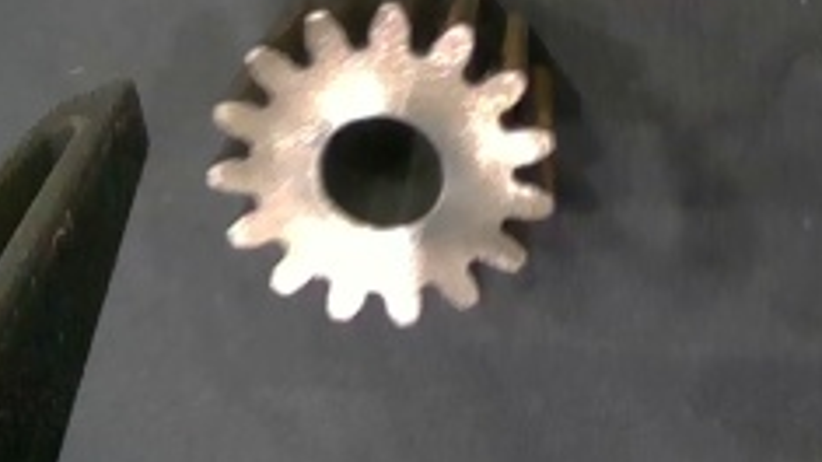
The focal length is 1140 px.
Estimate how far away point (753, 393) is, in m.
0.18
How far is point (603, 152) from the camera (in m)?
0.17
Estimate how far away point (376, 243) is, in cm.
14.4
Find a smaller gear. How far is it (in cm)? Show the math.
Position in the image: (386, 162)
Endpoints: (227, 135), (552, 153)
Span in pixels = sqrt((552 - 227)^2 + (153 - 135)^2) = 325 px
Physical span ≈ 3.9 cm
Depth = focal length * physical span / span in pixels = 1140 * 3.9 / 325 = 13.7 cm
